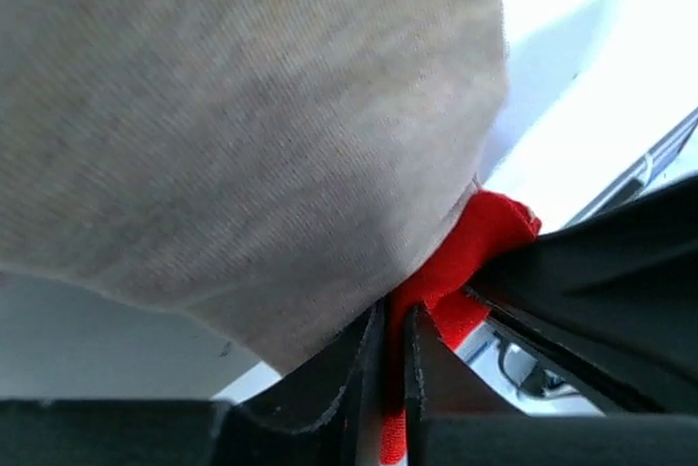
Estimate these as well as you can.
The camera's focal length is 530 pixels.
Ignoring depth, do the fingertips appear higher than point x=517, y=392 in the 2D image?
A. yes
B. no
A
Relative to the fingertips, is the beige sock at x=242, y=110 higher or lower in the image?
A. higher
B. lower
A
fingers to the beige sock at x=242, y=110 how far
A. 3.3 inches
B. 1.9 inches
A
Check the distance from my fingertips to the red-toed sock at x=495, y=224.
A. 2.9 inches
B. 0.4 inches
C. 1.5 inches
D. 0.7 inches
C
